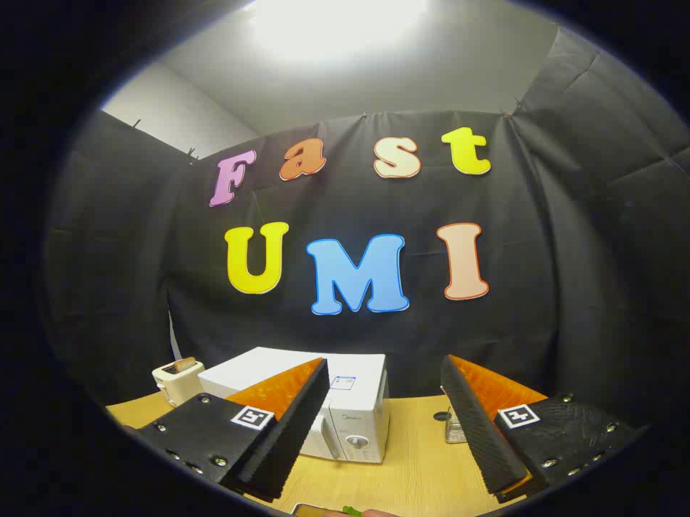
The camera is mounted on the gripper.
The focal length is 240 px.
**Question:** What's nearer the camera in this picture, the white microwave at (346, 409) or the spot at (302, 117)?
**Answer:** Between the white microwave at (346, 409) and the spot at (302, 117), the one that comes first in depth is the white microwave at (346, 409).

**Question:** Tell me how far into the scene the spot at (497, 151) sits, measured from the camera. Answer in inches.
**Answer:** The spot at (497, 151) is at a depth of 28.2in.

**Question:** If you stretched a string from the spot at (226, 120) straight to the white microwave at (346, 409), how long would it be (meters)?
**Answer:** The spot at (226, 120) and the white microwave at (346, 409) sit about 2.734m from each other.

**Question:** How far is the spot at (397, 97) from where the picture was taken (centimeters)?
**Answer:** Seen from the camera, the spot at (397, 97) lies at a depth of 163.4cm.

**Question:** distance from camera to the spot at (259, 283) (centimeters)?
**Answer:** From the viewpoint of this photo, the spot at (259, 283) is 90.2cm away.

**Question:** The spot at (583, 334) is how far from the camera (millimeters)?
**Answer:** From where the picture was taken, the spot at (583, 334) is about 396mm away.

